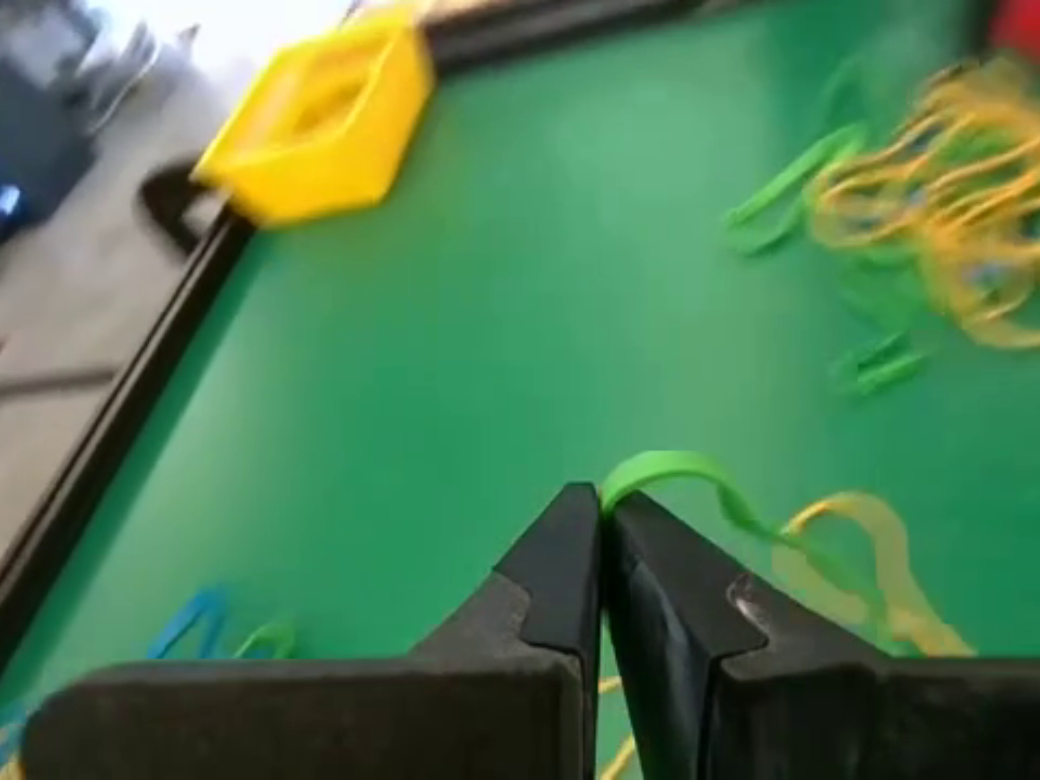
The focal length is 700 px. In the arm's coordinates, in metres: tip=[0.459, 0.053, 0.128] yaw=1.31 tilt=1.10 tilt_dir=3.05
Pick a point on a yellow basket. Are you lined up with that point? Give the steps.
Yellow basket: at (304, 152)
Spot straight below the gripper: (716, 744)
Error right in the image ≈ -0.170 m
Error up in the image ≈ 0.311 m
Image right, in the arm's axes = (cos(yaw), sin(yaw)) = (cos(1.31), sin(1.31)) = (0.258, 0.966)
Image up, in the arm's axes = (-sin(yaw), cos(yaw)) = (-0.966, 0.258)
Move = error right * image right + error up * image up = -0.170 * (0.258, 0.966) + 0.311 * (-0.966, 0.258) = (-0.344, -0.084) m
New position = tip + move = (0.459, 0.053) + (-0.344, -0.084) = (0.115, -0.031) m
Distance to move = sqrt((-0.344)^2 + (-0.084)^2) = 0.354 m
Lined up (within 0.02 m)? 0.354 >= 0.02, so no
